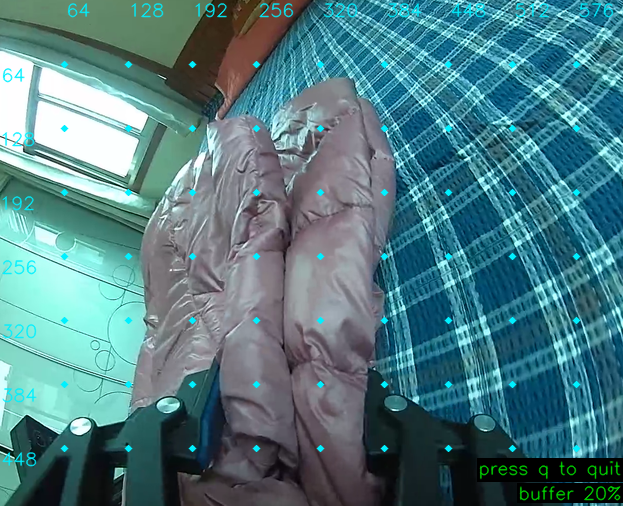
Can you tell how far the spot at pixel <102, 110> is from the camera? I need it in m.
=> Roughly 1.64 meters
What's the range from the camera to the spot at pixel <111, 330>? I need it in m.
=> Roughly 1.78 meters
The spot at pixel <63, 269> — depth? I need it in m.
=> Roughly 1.71 meters
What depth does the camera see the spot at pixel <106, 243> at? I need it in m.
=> Roughly 2.08 meters
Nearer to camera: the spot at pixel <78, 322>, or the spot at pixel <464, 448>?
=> The spot at pixel <464, 448>
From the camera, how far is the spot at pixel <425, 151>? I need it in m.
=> Roughly 0.17 meters
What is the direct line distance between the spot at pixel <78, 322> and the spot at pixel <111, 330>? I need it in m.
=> Roughly 0.26 meters
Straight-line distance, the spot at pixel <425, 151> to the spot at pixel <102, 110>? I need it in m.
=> Roughly 2.35 meters
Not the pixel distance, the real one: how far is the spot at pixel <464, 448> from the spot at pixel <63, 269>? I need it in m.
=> Roughly 2.49 meters
